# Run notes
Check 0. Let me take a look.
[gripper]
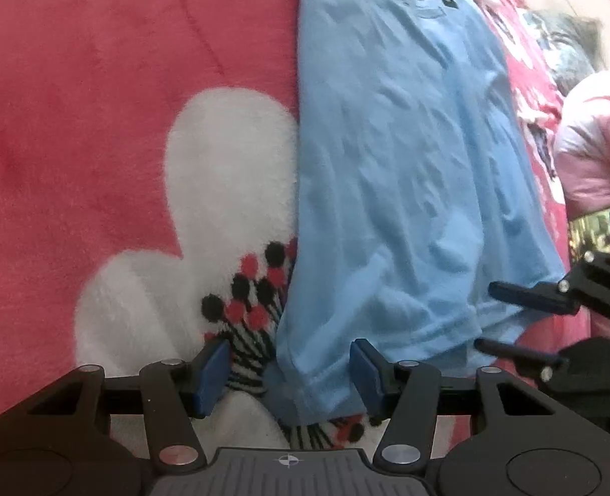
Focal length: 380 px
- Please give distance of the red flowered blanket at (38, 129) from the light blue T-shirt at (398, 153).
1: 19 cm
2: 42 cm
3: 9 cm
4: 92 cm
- 1: 19 cm
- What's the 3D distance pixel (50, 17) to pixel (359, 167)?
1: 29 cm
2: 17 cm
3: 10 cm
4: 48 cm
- 2: 17 cm
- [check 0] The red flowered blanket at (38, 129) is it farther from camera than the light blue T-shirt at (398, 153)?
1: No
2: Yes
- 1: No
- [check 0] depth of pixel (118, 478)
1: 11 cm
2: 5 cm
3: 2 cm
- 2: 5 cm
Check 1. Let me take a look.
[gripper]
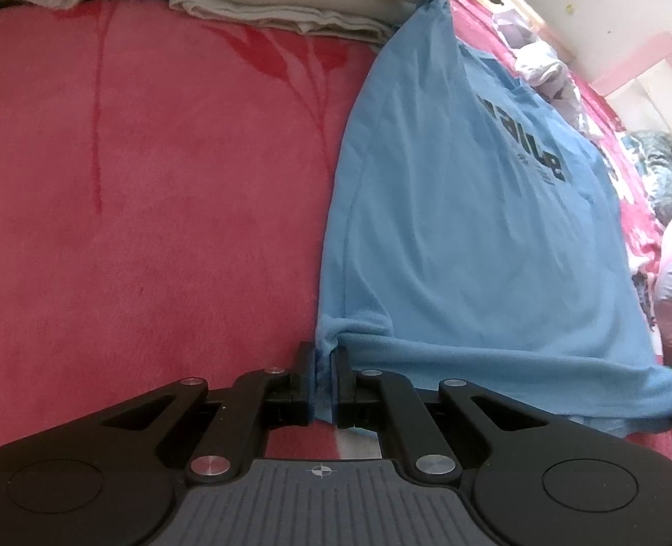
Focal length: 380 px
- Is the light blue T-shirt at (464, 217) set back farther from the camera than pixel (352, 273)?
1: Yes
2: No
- 1: Yes
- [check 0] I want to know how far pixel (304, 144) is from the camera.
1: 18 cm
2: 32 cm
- 1: 18 cm
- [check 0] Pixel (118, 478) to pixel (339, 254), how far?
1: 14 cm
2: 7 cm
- 1: 14 cm
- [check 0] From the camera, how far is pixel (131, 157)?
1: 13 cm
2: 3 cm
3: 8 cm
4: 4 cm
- 1: 13 cm
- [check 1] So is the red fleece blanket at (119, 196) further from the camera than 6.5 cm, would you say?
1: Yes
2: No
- 1: Yes
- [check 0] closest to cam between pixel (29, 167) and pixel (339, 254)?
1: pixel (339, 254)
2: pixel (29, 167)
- 2: pixel (29, 167)
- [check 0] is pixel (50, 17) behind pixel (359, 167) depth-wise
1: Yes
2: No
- 2: No
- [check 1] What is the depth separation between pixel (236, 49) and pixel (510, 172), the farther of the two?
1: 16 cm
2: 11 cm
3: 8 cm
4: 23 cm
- 3: 8 cm
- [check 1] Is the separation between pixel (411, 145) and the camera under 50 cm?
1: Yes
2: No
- 1: Yes
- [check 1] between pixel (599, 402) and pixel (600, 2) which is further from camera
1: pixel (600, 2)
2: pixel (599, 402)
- 1: pixel (600, 2)
